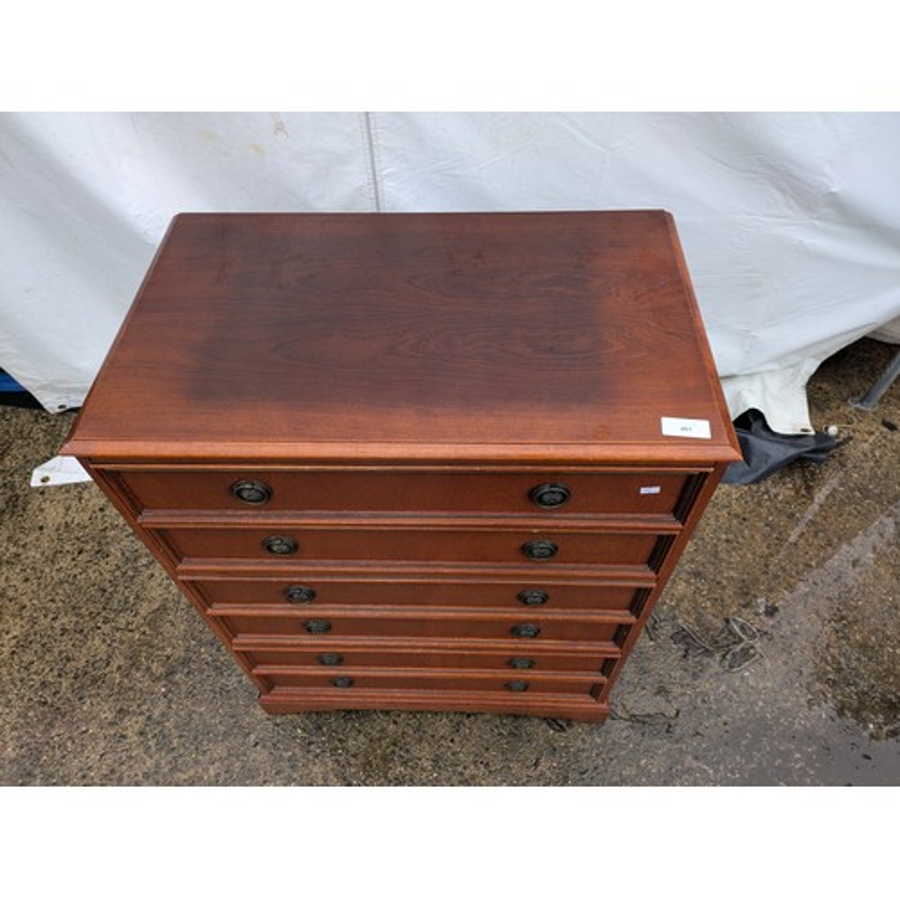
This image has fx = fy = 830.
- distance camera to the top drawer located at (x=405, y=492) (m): 0.934
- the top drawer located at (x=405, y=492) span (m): 0.641
